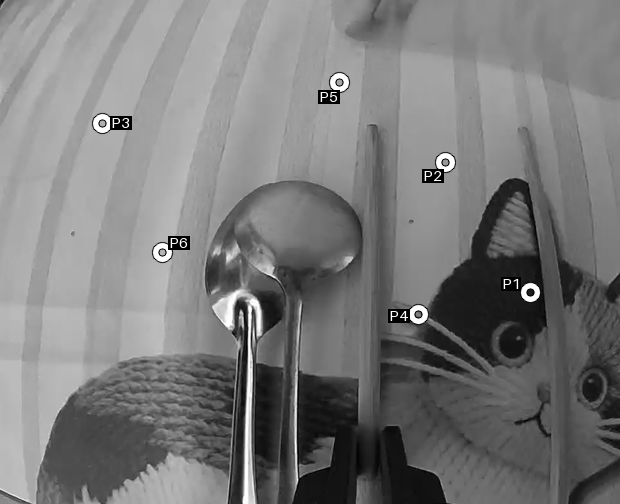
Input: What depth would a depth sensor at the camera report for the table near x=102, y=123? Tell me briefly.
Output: The camera is 0.159 m from the table near x=102, y=123.
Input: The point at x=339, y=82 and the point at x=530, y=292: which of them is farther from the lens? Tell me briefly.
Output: Looks like the point at x=339, y=82.
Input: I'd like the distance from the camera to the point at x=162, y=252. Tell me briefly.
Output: About 0.137 m.
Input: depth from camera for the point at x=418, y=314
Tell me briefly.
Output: Depth: 0.122 m.
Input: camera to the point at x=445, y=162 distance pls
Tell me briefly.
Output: Around 0.136 m.
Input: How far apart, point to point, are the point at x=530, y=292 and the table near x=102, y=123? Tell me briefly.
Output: Close to 0.191 m.
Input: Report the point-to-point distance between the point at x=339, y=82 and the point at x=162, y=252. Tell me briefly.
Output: Approximately 0.093 m.
